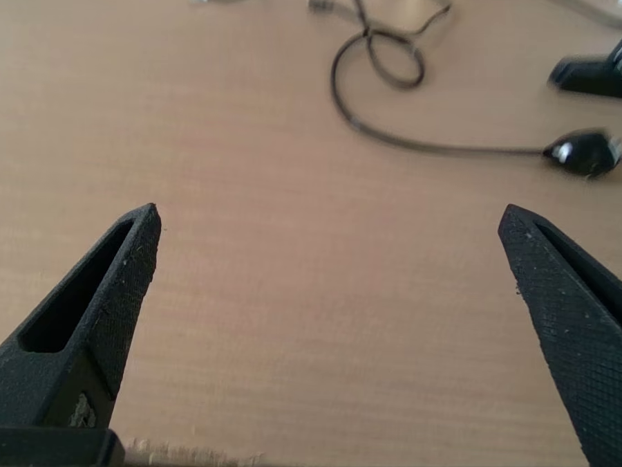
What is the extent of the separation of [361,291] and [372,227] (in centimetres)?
4.2

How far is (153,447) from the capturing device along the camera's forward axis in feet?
0.571

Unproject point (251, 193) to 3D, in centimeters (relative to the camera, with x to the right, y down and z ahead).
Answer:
(-3.4, -2.3, 25.4)

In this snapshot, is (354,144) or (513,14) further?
(513,14)

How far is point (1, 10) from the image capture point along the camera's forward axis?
0.321 meters

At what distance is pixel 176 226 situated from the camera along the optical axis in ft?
0.767

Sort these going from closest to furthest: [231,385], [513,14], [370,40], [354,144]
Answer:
[231,385] → [354,144] → [370,40] → [513,14]

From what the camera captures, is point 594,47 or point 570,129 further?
point 594,47

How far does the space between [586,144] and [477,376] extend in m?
0.180

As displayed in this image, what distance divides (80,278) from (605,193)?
32.2 centimetres

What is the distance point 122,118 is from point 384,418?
8.96 inches

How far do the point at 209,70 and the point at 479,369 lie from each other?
25.5cm

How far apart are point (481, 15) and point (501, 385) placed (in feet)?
1.115

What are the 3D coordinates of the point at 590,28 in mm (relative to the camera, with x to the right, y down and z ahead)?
(260, -190, 420)

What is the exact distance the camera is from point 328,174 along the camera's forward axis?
272 mm

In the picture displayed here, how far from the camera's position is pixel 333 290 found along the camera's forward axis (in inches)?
8.89

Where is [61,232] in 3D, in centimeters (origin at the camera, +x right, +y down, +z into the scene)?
(-12.8, -0.1, 22.3)

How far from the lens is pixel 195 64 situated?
12.37 inches

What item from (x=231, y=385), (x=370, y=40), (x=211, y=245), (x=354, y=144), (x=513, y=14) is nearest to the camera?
(x=231, y=385)

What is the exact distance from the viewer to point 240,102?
0.298 metres

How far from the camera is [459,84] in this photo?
1.131 ft

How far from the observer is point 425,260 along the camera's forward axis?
0.245 metres

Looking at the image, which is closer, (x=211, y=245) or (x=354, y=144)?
(x=211, y=245)
